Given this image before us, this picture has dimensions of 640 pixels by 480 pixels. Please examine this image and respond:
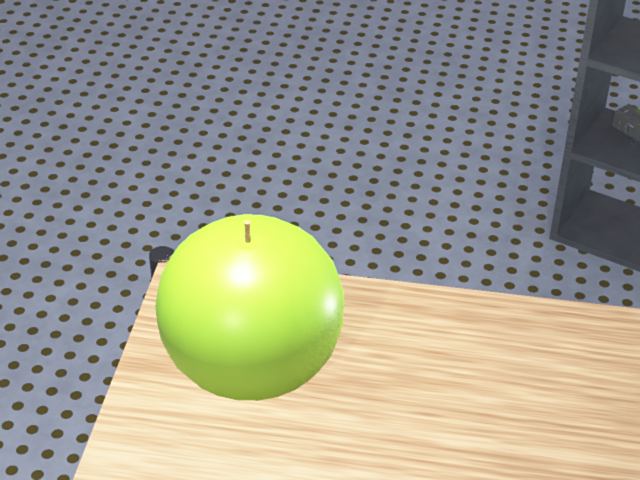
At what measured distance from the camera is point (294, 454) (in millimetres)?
517

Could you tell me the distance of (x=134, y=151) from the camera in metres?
2.846

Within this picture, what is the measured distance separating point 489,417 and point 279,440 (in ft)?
0.300

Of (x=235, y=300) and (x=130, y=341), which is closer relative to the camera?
(x=235, y=300)

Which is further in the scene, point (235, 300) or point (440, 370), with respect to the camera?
point (440, 370)

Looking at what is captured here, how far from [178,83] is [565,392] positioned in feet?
8.533

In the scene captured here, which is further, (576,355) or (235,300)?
(576,355)

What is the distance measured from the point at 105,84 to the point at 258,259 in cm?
263.7

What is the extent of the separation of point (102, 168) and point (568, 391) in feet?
7.682

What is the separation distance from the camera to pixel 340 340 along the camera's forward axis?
1.865ft

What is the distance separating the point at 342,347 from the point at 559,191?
203.4cm

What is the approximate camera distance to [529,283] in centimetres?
251.4

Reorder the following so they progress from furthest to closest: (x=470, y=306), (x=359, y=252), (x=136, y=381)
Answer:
(x=359, y=252) → (x=470, y=306) → (x=136, y=381)

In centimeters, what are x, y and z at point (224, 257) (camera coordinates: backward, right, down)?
(-50.1, -3.9, 0.7)

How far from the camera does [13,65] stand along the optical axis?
3120 mm

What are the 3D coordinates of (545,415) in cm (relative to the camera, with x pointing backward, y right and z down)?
(-53.5, 9.8, 7.6)

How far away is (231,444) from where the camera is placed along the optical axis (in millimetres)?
521

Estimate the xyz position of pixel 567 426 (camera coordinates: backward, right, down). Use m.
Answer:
(-0.530, 0.106, 0.080)

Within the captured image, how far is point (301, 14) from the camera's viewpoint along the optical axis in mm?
3325

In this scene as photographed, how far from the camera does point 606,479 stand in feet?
1.668

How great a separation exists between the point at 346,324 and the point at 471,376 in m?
0.064

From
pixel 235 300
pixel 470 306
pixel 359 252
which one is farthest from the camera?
pixel 359 252

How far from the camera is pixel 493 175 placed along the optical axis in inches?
109.80
